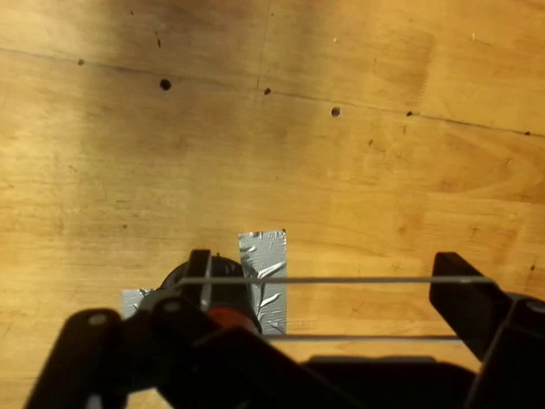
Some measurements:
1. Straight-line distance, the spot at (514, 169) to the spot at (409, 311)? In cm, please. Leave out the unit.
19.5
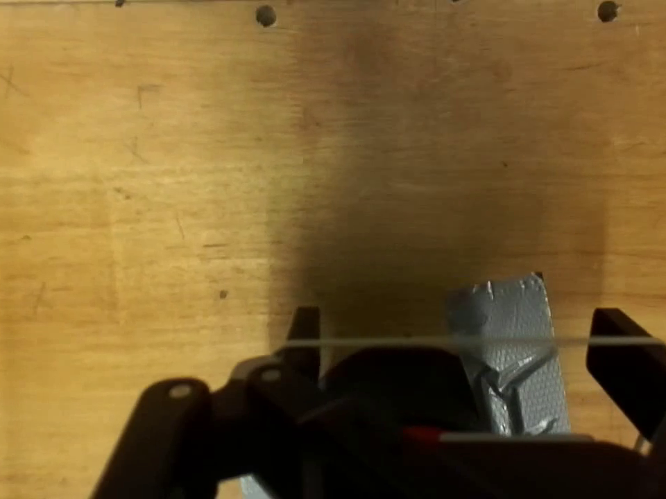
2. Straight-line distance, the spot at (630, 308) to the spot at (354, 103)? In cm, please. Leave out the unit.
16.6
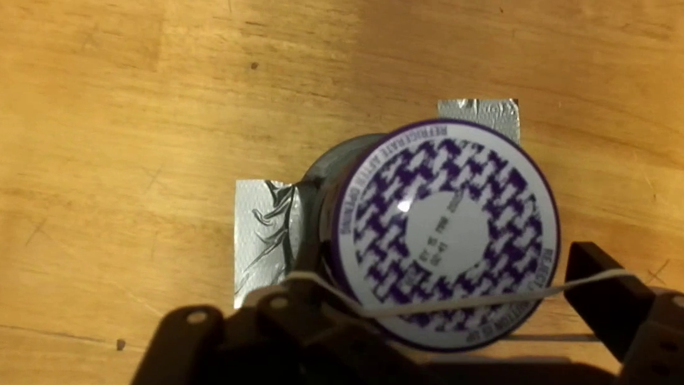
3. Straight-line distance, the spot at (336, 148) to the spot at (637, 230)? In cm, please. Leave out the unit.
18.8
